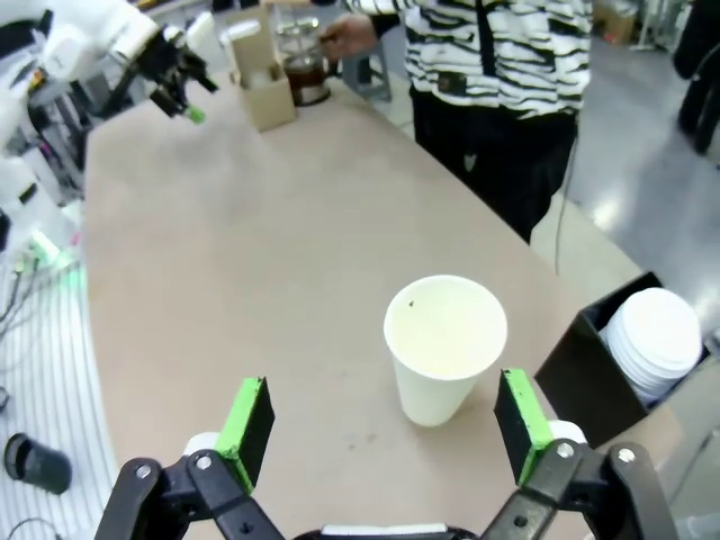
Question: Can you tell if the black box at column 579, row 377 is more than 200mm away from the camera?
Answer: Yes.

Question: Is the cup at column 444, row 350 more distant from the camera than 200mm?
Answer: Yes.

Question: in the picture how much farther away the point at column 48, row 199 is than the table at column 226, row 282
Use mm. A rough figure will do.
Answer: 203mm.

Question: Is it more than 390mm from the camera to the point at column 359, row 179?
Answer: Yes.

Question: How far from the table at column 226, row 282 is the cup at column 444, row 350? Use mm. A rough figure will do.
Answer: 315mm.

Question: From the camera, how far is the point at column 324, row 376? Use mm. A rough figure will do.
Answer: 444mm.

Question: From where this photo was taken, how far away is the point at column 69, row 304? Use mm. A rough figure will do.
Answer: 698mm.

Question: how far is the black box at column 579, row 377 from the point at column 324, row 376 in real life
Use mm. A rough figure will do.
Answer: 267mm.

